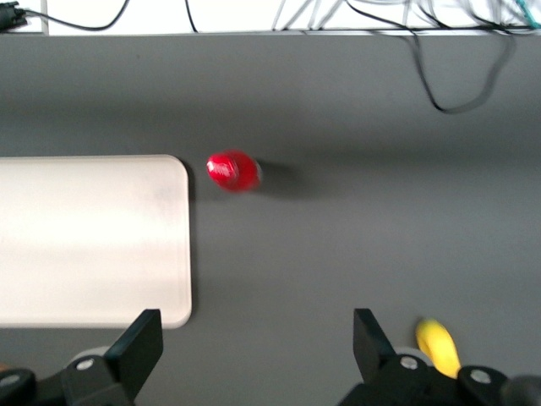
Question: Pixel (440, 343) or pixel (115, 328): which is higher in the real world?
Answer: pixel (440, 343)

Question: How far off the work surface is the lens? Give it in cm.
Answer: approx. 50.9 cm

